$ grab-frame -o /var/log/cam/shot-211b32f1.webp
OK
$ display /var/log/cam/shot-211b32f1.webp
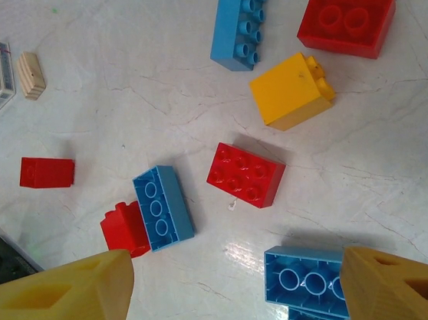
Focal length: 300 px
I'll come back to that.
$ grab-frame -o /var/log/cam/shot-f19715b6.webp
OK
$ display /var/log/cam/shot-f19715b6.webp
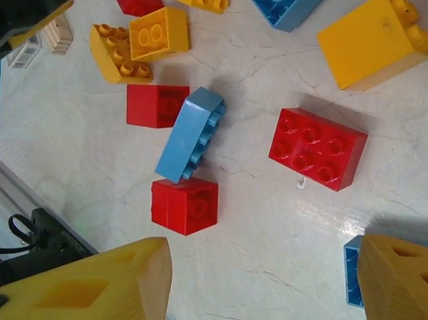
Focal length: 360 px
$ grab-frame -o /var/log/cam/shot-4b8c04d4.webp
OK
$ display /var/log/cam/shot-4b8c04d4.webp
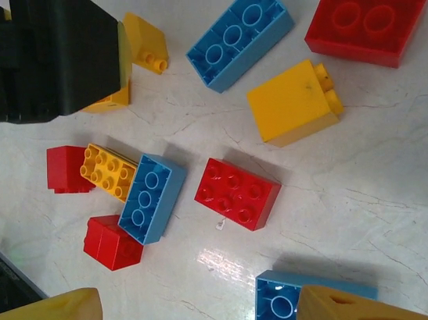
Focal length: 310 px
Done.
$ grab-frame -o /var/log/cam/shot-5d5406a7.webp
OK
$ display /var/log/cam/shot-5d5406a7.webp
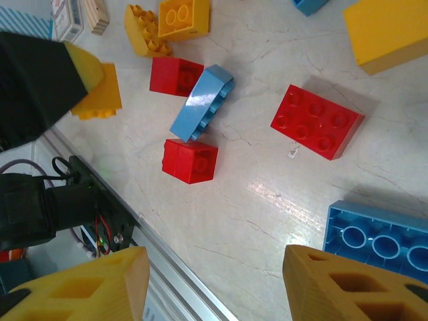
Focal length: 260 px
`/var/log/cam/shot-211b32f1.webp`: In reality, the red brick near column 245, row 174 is 0.03 meters wide.
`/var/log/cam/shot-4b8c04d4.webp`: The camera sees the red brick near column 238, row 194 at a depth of 0.20 meters.
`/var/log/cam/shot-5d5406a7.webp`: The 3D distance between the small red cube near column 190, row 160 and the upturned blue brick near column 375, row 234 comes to 0.14 meters.
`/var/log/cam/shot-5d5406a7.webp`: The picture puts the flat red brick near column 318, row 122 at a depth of 0.16 meters.
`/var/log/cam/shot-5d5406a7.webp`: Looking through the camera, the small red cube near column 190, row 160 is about 0.22 meters away.
